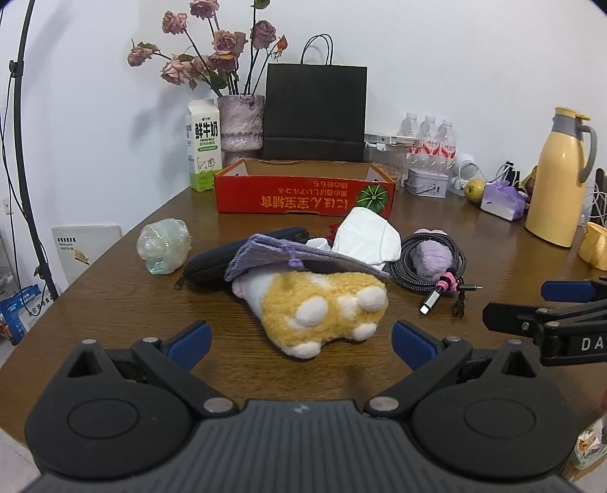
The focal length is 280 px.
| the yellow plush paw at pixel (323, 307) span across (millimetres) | 24 |
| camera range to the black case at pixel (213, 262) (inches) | 11 |
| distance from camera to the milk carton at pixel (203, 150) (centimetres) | 63 |
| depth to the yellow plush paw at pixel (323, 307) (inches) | 8 |
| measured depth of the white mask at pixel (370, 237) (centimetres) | 33 |
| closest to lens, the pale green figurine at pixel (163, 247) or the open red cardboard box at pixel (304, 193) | pale green figurine |
